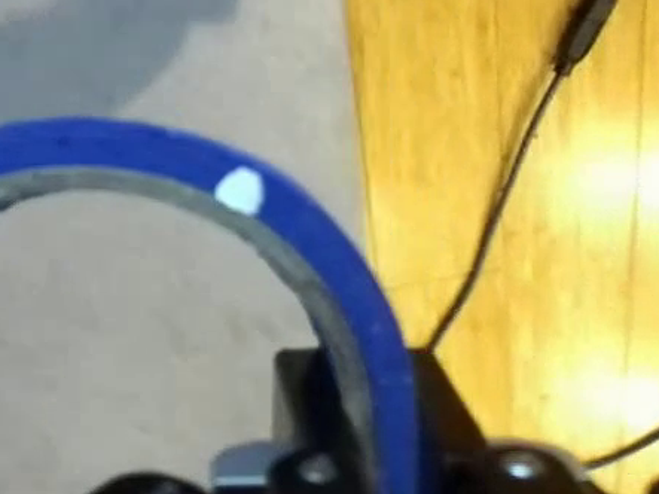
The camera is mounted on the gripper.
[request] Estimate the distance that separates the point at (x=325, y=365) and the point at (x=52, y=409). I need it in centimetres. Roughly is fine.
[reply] Looks like 15 cm.
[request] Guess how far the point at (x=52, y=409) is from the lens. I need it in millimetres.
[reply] 290 mm, roughly.
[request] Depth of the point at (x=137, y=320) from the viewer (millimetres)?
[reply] Approximately 277 mm.
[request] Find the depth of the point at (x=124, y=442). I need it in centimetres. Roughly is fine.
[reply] It's 30 cm away.
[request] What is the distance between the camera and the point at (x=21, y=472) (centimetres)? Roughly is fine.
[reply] Looks like 30 cm.
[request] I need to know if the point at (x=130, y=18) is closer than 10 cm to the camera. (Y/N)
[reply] N
